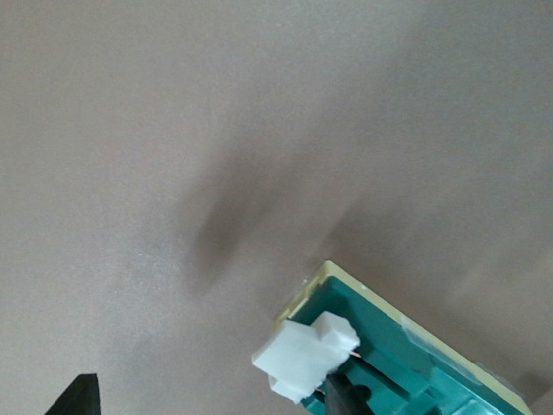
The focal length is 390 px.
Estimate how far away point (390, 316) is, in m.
0.16
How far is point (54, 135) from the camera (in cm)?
17.6
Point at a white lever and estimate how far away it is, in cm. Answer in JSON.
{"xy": [305, 358], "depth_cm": 14.4}
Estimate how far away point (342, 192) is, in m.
0.17
